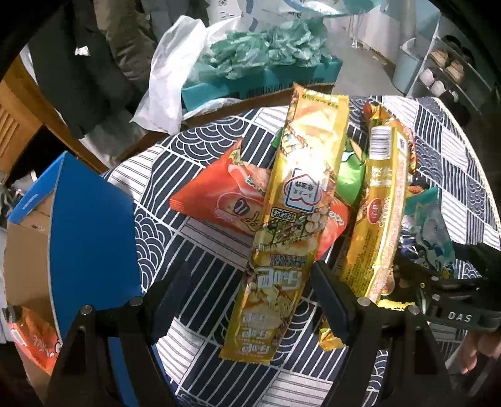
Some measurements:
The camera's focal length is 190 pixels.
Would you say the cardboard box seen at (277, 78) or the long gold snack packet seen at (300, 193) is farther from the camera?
The cardboard box.
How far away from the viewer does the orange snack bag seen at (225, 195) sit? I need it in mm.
About 153 mm.
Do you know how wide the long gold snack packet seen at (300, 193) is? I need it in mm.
About 37 mm.
